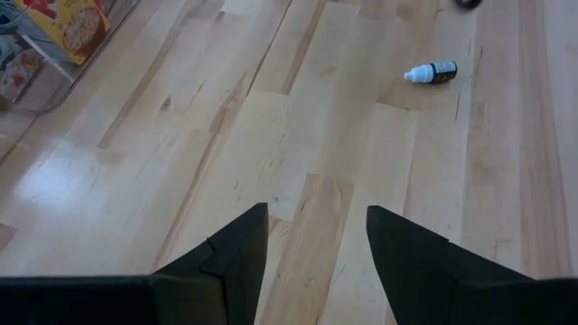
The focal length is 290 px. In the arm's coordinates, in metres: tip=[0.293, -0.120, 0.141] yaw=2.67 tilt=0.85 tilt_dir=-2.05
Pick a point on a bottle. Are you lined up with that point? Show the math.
Bottle: at (436, 72)
Spot straight below the gripper: (304, 272)
Error right in the picture ≈ 0.131 m
Error up in the picture ≈ 0.180 m
Picture right, in the arm's axes = (cos(yaw), sin(yaw)) = (cos(2.67), sin(2.67)) = (-0.891, 0.454)
Picture up, in the arm's axes = (-sin(yaw), cos(yaw)) = (-0.454, -0.891)
Move = error right × picture right + error up × picture up = 0.131 × (-0.891, 0.454) + 0.180 × (-0.454, -0.891) = (-0.198, -0.101) m
Goal = tip + move = (0.293, -0.120) + (-0.198, -0.101) = (0.095, -0.221) m
Length of the move = √((-0.198)² + (-0.101)²) = 0.222 m
Lined up (within 0.02 m)? 0.222 ≥ 0.02, so no
